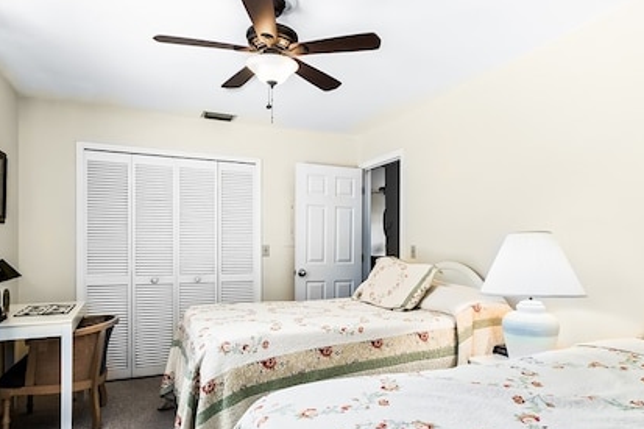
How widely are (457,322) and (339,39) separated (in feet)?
5.84

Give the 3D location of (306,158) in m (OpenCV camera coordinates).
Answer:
(-0.16, -0.60, 4.79)

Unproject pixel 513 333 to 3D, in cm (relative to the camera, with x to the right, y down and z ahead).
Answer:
(101, 63, 216)

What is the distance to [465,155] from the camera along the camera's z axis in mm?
3317

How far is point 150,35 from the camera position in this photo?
8.92 ft

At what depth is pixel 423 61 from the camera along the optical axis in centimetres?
299

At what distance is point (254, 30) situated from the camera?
2195 mm

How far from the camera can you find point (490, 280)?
2177 mm

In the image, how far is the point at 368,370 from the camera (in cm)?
238

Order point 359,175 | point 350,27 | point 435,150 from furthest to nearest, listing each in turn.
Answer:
1. point 359,175
2. point 435,150
3. point 350,27

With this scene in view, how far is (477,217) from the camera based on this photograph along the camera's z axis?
3161mm

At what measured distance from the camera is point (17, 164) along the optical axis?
3748mm

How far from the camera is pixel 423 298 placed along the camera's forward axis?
3020 millimetres

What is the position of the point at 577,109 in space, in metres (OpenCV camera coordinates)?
(1.47, -0.59, 2.47)

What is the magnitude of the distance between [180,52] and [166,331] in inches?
100

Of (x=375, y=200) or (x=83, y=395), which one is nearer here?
(x=83, y=395)

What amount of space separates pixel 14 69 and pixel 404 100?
2.98 m

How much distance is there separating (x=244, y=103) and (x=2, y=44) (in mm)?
1695

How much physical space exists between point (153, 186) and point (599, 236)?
3667 mm

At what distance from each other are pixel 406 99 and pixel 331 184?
1327 millimetres

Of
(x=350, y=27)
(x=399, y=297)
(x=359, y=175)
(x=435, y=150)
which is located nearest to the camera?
(x=350, y=27)

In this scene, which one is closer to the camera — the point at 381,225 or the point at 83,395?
the point at 83,395
